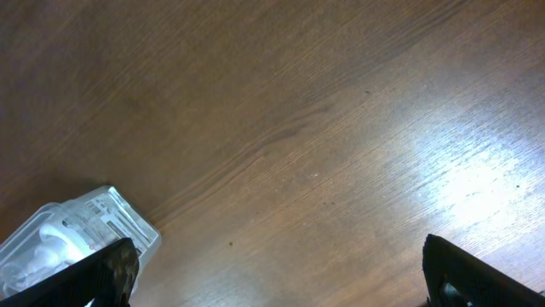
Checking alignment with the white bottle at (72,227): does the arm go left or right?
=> left
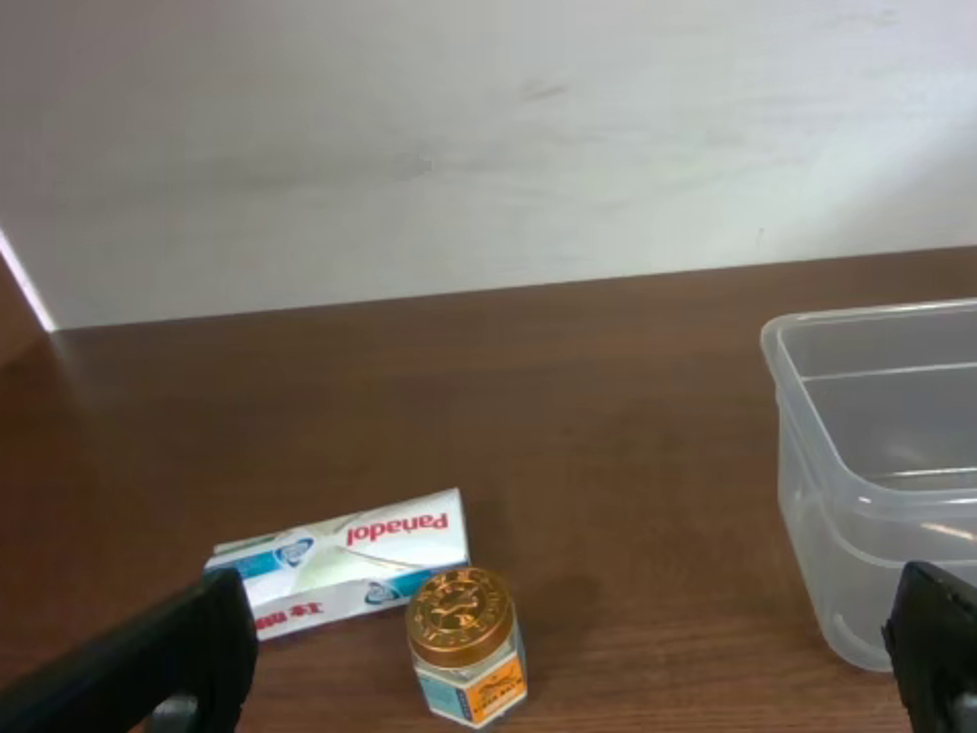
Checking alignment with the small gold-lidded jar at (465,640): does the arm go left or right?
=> left
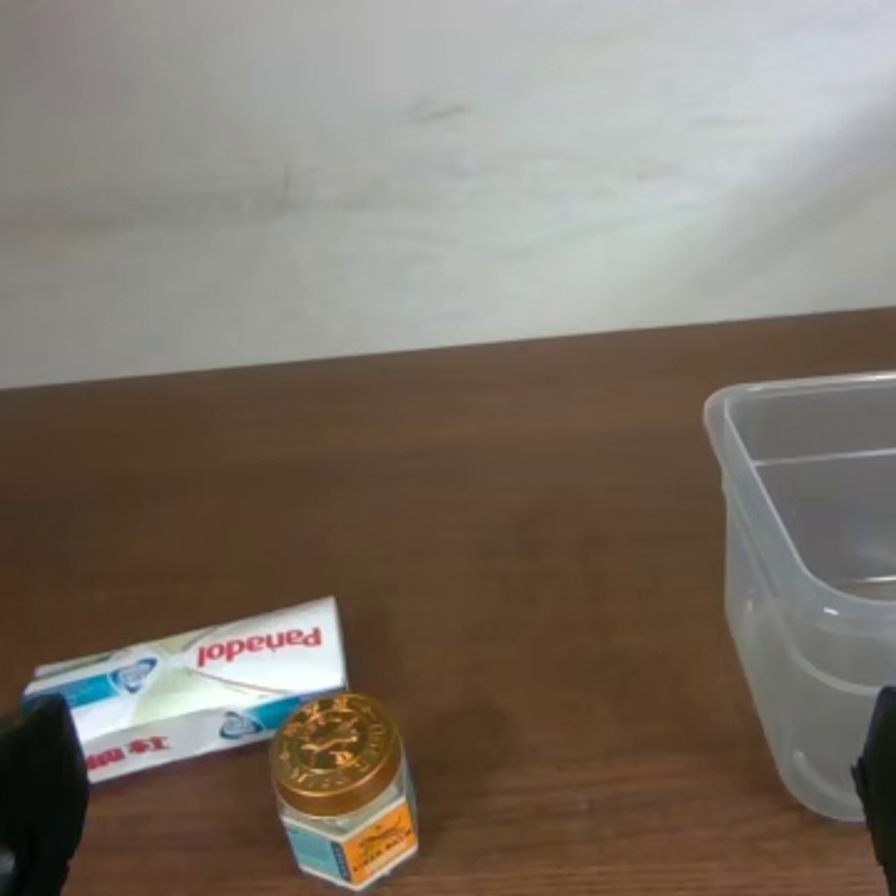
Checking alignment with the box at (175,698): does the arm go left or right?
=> left
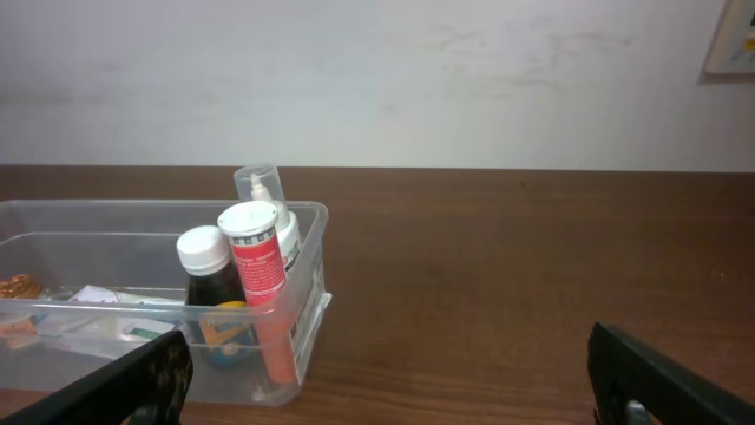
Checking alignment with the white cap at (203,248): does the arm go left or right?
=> left
